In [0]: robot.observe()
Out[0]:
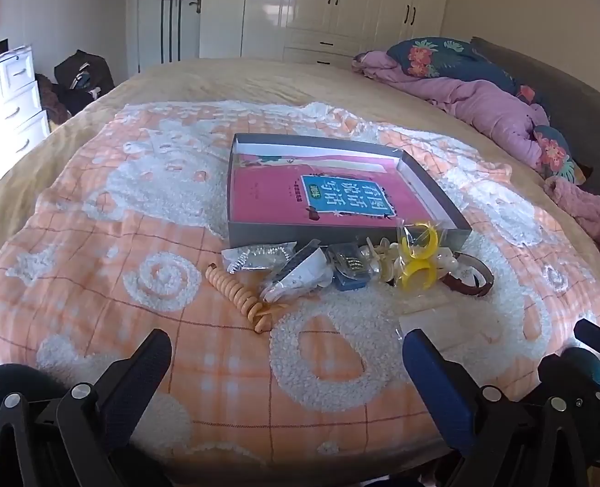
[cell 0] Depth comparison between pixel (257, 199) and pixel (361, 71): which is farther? pixel (361, 71)
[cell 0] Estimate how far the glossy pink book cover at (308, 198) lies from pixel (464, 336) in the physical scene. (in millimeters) 251
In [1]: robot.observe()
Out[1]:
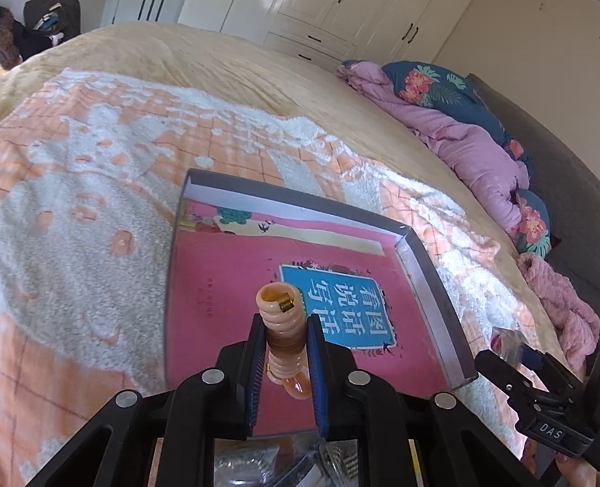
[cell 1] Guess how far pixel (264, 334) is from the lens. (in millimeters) 100
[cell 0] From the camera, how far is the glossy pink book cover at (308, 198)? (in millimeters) 367
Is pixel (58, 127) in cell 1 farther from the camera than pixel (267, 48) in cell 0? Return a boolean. False
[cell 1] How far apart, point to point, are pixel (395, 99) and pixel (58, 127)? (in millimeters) 1423
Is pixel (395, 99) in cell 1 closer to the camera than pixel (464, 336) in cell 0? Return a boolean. False
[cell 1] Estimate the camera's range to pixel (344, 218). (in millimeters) 344
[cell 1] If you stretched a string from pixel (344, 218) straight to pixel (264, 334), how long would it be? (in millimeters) 261
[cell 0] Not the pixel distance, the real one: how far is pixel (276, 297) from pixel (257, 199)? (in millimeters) 162
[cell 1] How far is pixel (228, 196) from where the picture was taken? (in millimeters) 281
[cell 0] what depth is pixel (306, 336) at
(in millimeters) 226
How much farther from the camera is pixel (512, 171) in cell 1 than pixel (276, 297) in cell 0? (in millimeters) 699
